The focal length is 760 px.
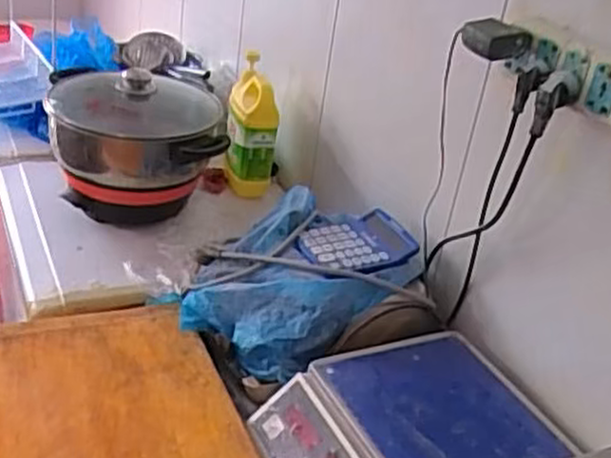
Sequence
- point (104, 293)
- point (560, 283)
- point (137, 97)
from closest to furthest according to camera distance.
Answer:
1. point (560, 283)
2. point (104, 293)
3. point (137, 97)

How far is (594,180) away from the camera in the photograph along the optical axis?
82.6 centimetres

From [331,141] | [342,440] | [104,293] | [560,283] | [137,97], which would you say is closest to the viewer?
[342,440]

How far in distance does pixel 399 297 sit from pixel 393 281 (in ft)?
0.079

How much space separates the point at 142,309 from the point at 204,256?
121mm

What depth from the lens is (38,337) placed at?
3.297 feet

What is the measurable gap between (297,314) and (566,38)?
459 mm

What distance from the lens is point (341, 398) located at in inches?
35.13

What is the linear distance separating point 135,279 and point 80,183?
0.195m

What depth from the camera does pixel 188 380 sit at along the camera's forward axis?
38.38 inches

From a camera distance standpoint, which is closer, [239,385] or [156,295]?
[239,385]

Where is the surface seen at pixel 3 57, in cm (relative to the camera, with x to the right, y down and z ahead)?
(-72.3, -41.1, 177.8)

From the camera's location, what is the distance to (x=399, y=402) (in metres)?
0.887

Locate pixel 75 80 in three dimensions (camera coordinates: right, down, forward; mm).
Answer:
(-404, -262, 1312)

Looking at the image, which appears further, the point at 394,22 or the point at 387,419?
the point at 394,22

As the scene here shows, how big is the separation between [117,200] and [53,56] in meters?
0.447

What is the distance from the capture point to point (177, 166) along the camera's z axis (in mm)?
1235

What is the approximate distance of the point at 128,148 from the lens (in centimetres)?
118.8

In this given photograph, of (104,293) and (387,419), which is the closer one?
(387,419)

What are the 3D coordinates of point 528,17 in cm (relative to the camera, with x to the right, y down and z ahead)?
(26.0, -24.6, 89.5)

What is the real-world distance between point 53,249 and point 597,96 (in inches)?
34.33

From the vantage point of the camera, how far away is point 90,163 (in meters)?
1.211

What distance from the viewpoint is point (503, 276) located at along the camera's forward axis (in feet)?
3.262
